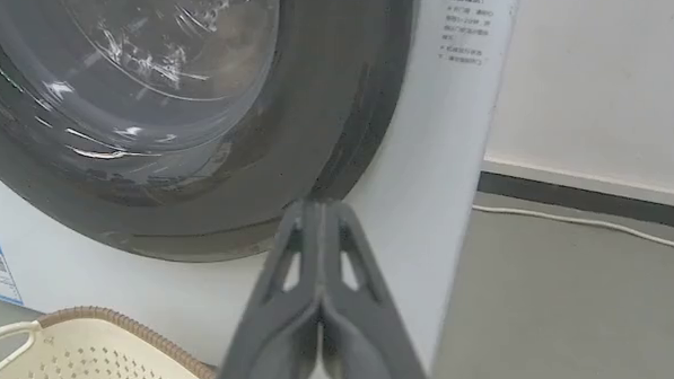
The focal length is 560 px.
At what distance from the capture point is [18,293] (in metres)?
0.703

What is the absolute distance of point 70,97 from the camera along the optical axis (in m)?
0.527

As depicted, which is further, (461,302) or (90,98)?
(461,302)

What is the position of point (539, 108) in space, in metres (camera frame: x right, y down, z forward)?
(0.335, -0.135, 0.938)

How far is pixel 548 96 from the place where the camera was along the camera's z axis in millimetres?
923

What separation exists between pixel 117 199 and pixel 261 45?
19.4 cm

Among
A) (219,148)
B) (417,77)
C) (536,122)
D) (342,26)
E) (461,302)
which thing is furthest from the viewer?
(536,122)

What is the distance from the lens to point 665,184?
0.943m

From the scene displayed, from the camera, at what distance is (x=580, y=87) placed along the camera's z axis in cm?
90.0

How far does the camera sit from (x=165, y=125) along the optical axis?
20.63 inches

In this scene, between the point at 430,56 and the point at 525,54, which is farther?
the point at 525,54

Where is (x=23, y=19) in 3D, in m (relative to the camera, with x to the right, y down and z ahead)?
(-0.297, -0.161, 0.501)

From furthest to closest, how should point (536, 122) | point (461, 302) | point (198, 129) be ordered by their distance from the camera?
point (536, 122), point (461, 302), point (198, 129)

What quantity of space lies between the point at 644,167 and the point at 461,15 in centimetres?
72.1

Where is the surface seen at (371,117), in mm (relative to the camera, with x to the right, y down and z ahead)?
(22, -47, 364)

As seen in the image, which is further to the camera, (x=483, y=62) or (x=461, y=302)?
(x=461, y=302)

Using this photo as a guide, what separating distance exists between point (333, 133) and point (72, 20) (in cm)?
30.0

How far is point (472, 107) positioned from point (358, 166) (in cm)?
9.1

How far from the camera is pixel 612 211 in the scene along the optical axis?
98.8 centimetres

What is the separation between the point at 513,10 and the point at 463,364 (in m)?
0.513

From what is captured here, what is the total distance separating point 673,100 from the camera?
871 millimetres

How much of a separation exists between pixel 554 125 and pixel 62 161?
0.767m

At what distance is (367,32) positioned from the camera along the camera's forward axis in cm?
33.8
